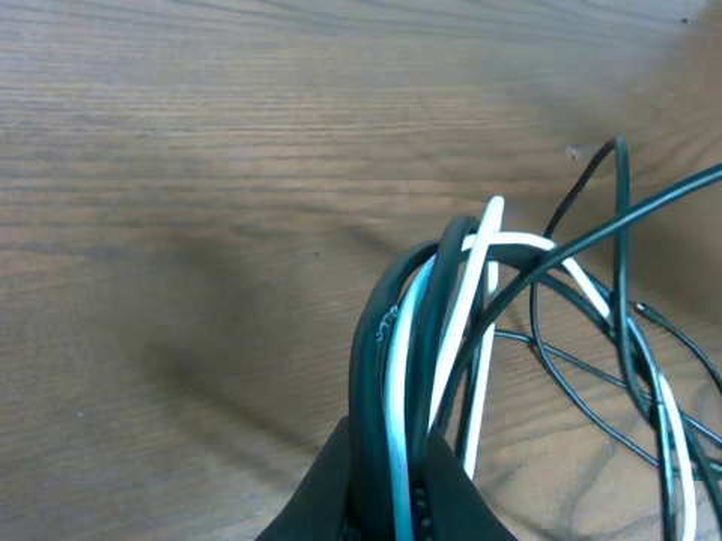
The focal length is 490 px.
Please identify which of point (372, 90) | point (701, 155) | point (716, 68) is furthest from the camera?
point (716, 68)

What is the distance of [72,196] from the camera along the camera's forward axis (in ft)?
0.963

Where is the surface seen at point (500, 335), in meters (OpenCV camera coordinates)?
(0.095, 0.045, 0.328)

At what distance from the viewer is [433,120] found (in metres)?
0.407

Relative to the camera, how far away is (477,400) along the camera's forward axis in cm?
30.0

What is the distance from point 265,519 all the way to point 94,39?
0.335 meters

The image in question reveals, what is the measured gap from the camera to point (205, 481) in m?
0.245

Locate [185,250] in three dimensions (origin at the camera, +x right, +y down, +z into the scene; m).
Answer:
(-0.104, -0.012, 0.297)

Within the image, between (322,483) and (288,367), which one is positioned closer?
(322,483)

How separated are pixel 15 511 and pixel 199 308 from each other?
0.395 feet

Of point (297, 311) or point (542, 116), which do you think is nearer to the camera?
point (297, 311)

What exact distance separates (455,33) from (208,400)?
405mm

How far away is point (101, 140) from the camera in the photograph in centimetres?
31.5

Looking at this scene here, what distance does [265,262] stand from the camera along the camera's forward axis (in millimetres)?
307

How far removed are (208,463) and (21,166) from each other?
0.204 meters

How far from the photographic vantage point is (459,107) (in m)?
0.424

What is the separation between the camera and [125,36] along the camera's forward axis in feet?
1.175
